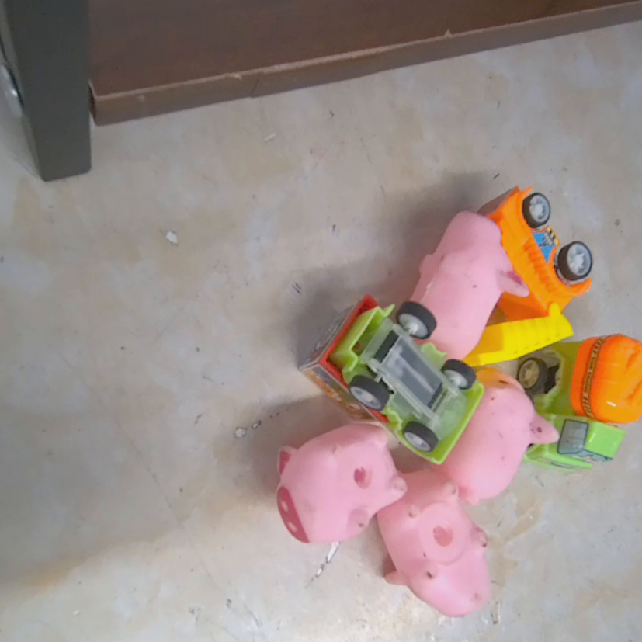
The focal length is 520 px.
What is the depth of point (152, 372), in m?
0.165
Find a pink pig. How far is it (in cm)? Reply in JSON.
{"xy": [341, 480], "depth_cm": 15.7}
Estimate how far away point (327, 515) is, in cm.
15.3
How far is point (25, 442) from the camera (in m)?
0.153
